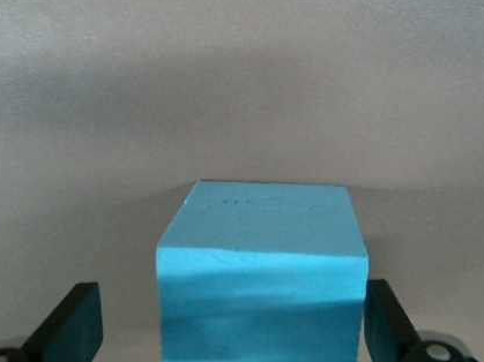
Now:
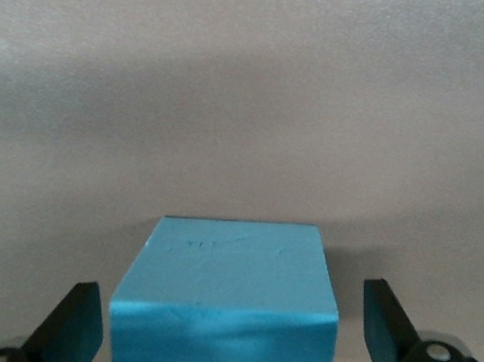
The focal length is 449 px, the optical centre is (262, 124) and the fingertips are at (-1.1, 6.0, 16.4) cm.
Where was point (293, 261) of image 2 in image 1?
[324, 214]
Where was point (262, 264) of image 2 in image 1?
[295, 218]
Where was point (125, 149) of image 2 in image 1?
[152, 130]
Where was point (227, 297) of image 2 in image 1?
[263, 244]
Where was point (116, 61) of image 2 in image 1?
[133, 55]
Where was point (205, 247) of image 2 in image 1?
[239, 204]
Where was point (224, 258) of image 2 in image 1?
[259, 213]
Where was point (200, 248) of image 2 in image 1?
[235, 205]
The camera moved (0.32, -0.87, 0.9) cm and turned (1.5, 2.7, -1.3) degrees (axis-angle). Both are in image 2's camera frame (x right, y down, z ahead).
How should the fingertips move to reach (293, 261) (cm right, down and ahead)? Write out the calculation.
Match in image 1: (324, 214)
Lens distortion: small
Corrected for the turn = (324, 214) rotated by (-1.5, -2.7, 1.3) degrees = (301, 227)
Shift in y = 227 - 261 = -34 px
Pixels from centre = 227 - 124 = 103 px
Depth = (focal length · move down - pixels from centre · move ahead) / shift = (449 · (-0.87) - 103 · 0.9) / (-34) = (-390.63 - 92.7) / (-34) = -483.33 / (-34) = 14.2 cm
Right of the camera = (x - centre x) · depth / focal length = (293 - 262) · 14.2 / 449 = 1.0 cm
Down from the camera = (y - centre y) · depth / focal length = (261 - 124) · 14.2 / 449 = 4.3 cm
From the fingertips = (right, down, depth) - fingertips = (1.0, 4.3, 14.2) - (-1.1, 6.0, 16.4) = (2.1, -1.7, -2.2) cm
Would closing now pinch that exact spot? no
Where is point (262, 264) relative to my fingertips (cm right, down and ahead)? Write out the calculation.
Match in image 1: (295, 218)
Lens distortion: small
Corrected for the turn = (295, 218) rotated by (-1.5, -2.7, 1.3) degrees = (272, 231)
Shift in y = 231 - 264 = -33 px
Pixels from centre = 231 - 124 = 107 px
Depth = (focal length · move down - pixels from centre · move ahead) / shift = (449 · (-0.87) - 107 · 0.9) / (-33) = (-390.63 - 96.3) / (-33) = -486.93 / (-33) = 14.8 cm
Right of the camera = (x - centre x) · depth / focal length = (262 - 262) · 14.8 / 449 = 0.0 cm
Down from the camera = (y - centre y) · depth / focal length = (264 - 124) · 14.8 / 449 = 4.6 cm
From the fingertips = (right, down, depth) - fingertips = (0.0, 4.6, 14.8) - (-1.1, 6.0, 16.4) = (1.1, -1.4, -1.6) cm
Would closing now pinch that exact spot? maybe
